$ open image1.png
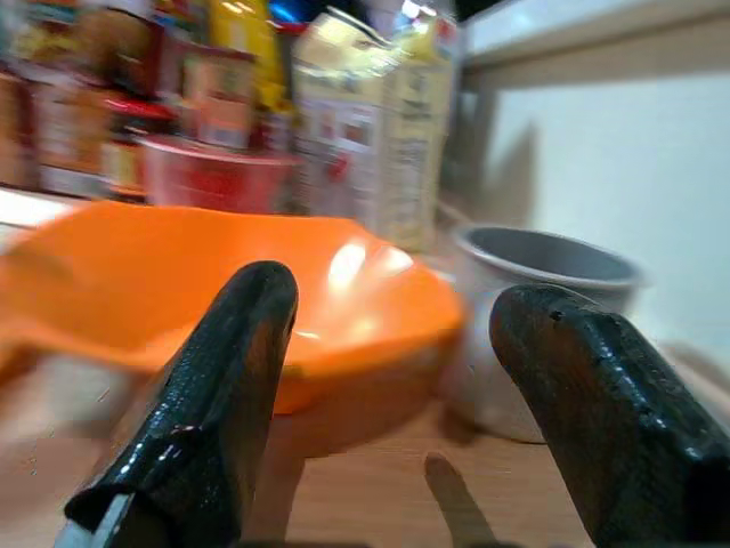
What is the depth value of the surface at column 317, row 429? 19.6 cm.
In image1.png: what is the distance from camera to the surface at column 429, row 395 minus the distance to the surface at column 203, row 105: -16.1 cm.
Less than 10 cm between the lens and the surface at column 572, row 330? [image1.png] Yep.
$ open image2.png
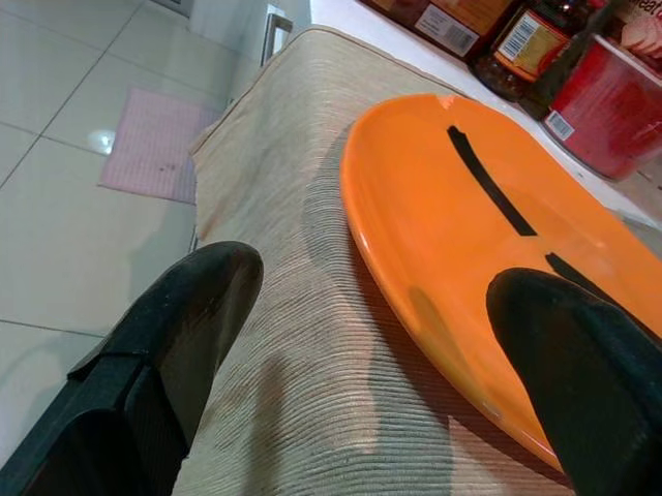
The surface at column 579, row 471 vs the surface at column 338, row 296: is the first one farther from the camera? Nope.
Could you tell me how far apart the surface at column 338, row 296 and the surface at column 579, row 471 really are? 8.0 cm.
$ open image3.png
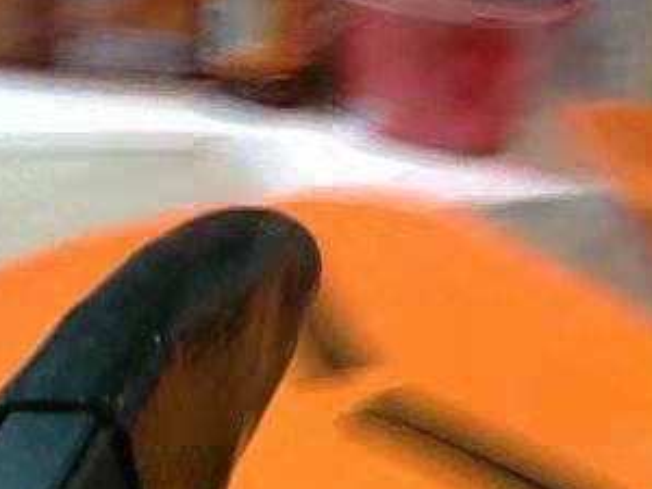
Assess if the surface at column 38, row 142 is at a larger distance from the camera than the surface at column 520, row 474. Yep.
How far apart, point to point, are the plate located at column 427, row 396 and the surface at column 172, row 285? 17.9 cm.
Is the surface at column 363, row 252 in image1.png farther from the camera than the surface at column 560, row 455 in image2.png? Yep.
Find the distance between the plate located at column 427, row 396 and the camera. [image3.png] 25.1 cm.
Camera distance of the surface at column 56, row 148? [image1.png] 48.1 cm.
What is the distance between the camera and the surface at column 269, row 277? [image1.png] 9.2 cm.
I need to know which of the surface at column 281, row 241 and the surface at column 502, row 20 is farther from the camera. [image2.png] The surface at column 502, row 20.
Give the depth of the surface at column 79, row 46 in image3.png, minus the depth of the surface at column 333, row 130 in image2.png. 33.5 cm.
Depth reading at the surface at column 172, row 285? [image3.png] 8.2 cm.
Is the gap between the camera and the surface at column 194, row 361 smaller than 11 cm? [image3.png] Yep.
